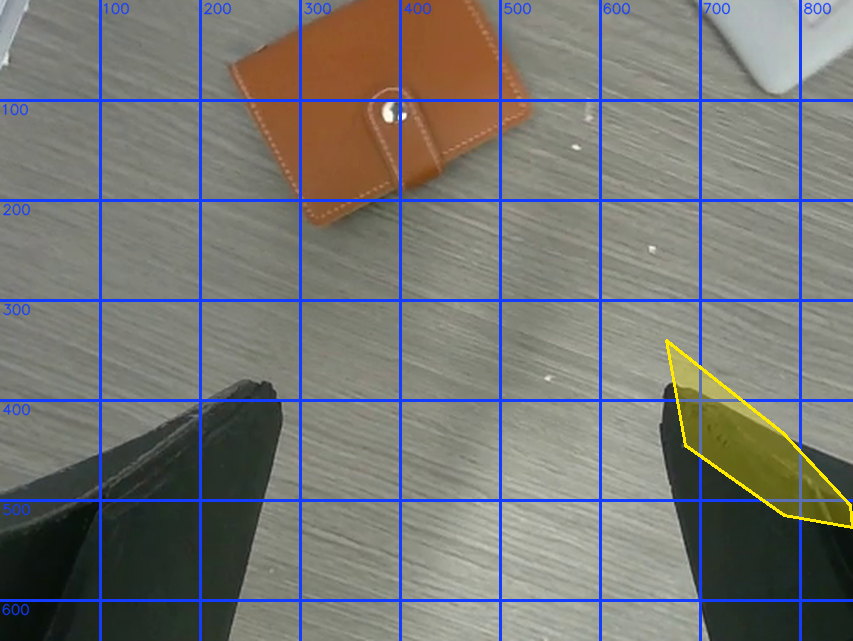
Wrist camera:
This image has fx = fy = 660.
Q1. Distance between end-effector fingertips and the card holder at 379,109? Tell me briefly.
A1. approx 0.16 m

